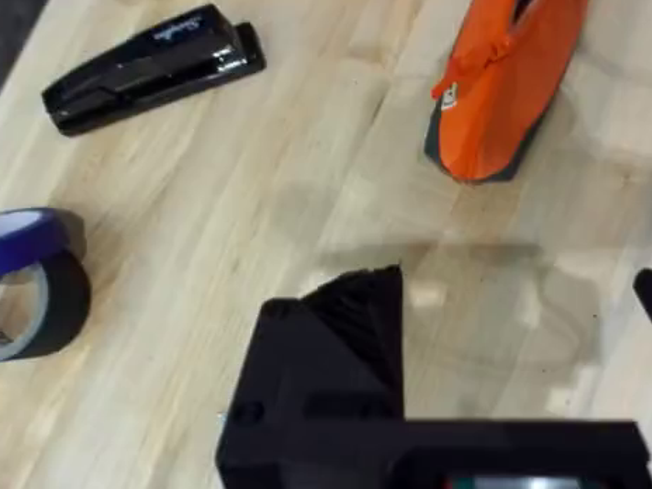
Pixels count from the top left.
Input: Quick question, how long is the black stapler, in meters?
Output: 0.175 m, roughly.
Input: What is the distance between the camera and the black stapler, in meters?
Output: 0.399 m.
